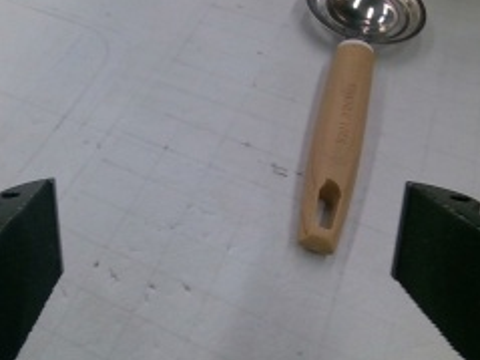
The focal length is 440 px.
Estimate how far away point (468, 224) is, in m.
0.08
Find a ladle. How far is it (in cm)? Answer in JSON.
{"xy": [364, 5], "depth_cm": 27.1}
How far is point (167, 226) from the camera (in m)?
0.19
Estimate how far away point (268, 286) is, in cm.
18.0
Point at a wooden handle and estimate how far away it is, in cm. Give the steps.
Location: (342, 113)
Edges: (311, 141), (360, 151)
Span in the image = sqrt((360 - 311)**2 + (151 - 141)**2) = 50 px
Actual span ~ 2.3 cm
Depth = focal length * actual span / span in the image = 440 * 2.3 / 50 = 20.2 cm
